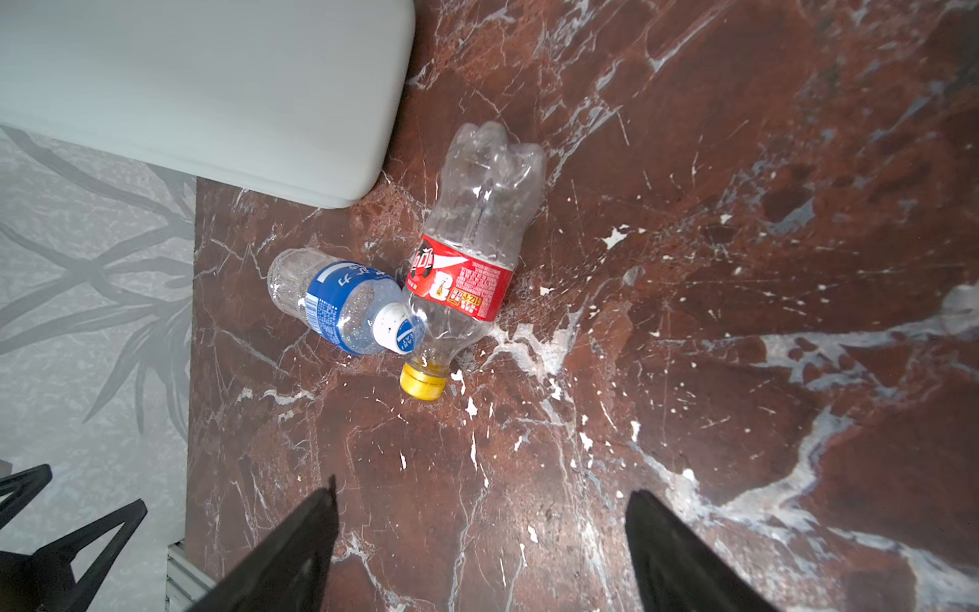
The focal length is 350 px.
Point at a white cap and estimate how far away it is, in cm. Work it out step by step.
Position in the image: (392, 324)
Edges: (384, 307), (401, 354)
Size in the image = √((401 − 384)² + (354 − 307)²) = 50 px
Real size ≈ 3.2 cm
Depth = focal length × real size / size in the image = 350 × 3.2 / 50 = 22.4 cm
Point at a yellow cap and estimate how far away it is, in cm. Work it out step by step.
Position in the image: (423, 385)
Edges: (400, 376), (441, 392)
Size in the image = √((441 − 400)² + (392 − 376)²) = 44 px
Real size ≈ 2.8 cm
Depth = focal length × real size / size in the image = 350 × 2.8 / 44 = 22.3 cm
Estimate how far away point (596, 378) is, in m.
0.199
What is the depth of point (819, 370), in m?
0.146
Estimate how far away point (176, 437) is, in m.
0.620
